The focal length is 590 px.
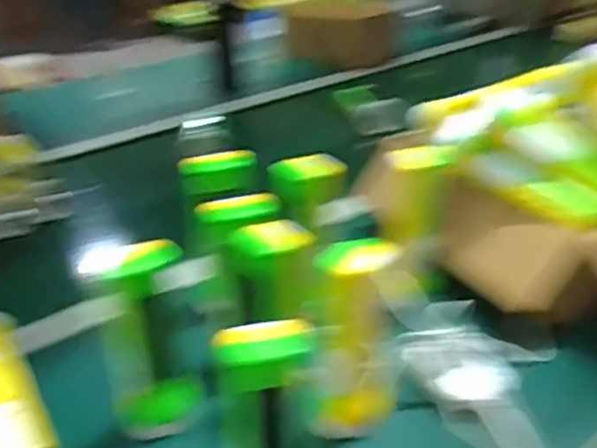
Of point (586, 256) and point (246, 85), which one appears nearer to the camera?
point (586, 256)

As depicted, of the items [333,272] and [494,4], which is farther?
[494,4]

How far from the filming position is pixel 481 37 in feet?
5.181

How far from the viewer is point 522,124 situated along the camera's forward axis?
58.8cm

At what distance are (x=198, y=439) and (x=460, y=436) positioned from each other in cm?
20.9

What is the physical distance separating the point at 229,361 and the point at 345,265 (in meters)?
0.116

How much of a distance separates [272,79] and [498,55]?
2.118 feet

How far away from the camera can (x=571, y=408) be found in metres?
0.508

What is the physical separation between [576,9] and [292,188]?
1.408m

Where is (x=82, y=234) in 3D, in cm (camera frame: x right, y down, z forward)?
(-32.5, 1.6, 88.1)

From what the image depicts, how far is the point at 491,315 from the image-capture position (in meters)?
0.587

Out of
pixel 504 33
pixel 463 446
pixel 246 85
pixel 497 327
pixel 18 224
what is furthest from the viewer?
pixel 504 33

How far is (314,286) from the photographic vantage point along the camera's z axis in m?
0.434

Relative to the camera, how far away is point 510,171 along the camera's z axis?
603 millimetres

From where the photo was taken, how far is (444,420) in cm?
47.3

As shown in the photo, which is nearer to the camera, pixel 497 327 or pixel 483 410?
pixel 483 410

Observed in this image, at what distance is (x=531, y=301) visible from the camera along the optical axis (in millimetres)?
548

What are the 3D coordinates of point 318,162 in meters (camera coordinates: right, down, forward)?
(0.018, -0.056, 0.546)

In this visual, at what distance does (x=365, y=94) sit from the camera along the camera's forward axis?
3.869ft

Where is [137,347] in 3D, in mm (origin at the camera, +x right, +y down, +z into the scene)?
(-132, 101, 479)

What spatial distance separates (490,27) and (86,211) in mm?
1195

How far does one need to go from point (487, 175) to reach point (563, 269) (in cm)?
12.1

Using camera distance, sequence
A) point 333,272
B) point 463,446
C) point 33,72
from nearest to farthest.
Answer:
point 333,272
point 463,446
point 33,72
